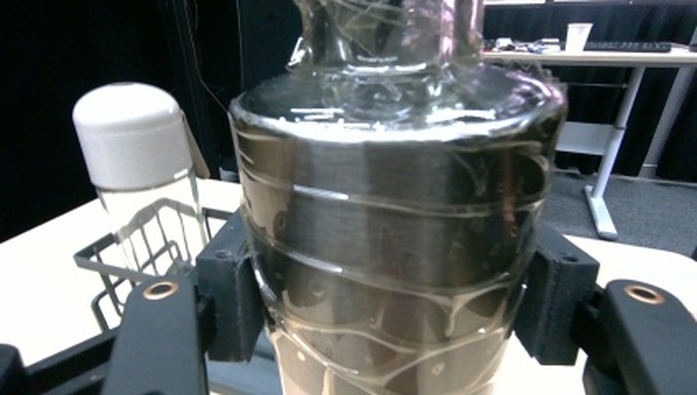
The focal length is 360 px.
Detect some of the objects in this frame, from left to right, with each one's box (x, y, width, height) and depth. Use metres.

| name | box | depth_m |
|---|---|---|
| white desk | [0, 181, 697, 214] | 0.357 |
| clear bottle with white cap | [72, 82, 135, 193] | 0.203 |
| black wire rack | [74, 207, 158, 124] | 0.419 |
| white desk | [483, 49, 214, 191] | 1.712 |
| white cup | [565, 23, 27, 30] | 1.278 |
| black keyboard | [584, 41, 87, 12] | 1.307 |

